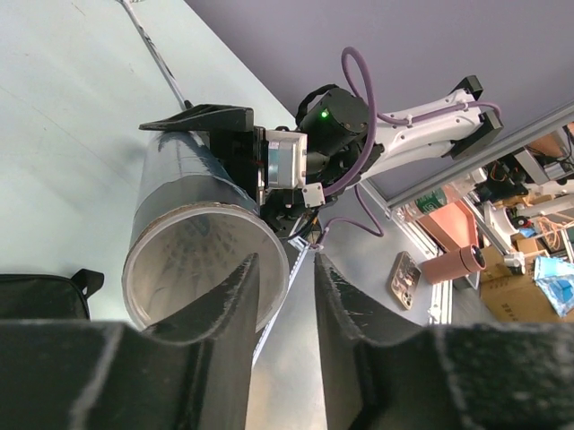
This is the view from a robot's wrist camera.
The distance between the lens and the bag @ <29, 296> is 13.7 inches.
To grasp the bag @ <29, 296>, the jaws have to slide left.
